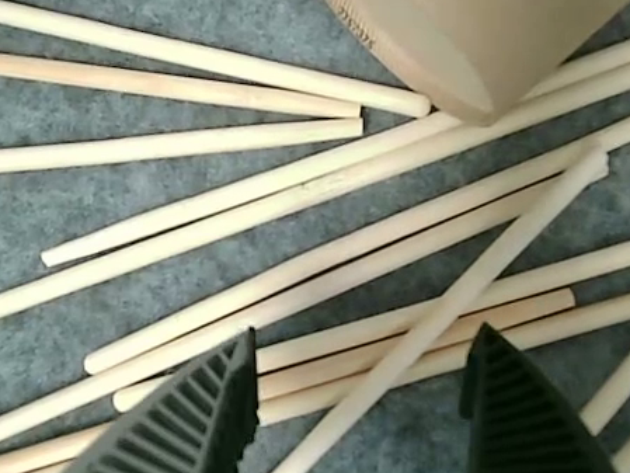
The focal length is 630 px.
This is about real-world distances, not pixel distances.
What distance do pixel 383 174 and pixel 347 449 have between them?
0.061m

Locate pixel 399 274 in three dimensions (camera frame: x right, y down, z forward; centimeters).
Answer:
(1.9, 0.8, 14.0)

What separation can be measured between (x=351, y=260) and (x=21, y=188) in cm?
7.9

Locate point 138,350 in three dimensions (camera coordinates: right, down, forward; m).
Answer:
(-0.039, 0.025, 0.141)

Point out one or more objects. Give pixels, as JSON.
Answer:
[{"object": "tipped cup", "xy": [477, 10]}]

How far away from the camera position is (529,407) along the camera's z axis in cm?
10.3

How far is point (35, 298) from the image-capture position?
0.146 m

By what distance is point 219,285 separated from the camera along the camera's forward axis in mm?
144

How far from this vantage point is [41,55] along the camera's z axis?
0.510ft

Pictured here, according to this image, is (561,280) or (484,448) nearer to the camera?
(484,448)

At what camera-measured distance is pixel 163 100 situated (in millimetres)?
150

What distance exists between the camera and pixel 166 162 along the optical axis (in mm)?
148

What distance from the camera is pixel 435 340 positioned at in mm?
135

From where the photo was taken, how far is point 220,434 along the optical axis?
0.101 metres

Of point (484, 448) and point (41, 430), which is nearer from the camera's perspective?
point (484, 448)

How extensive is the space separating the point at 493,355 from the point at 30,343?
0.104m
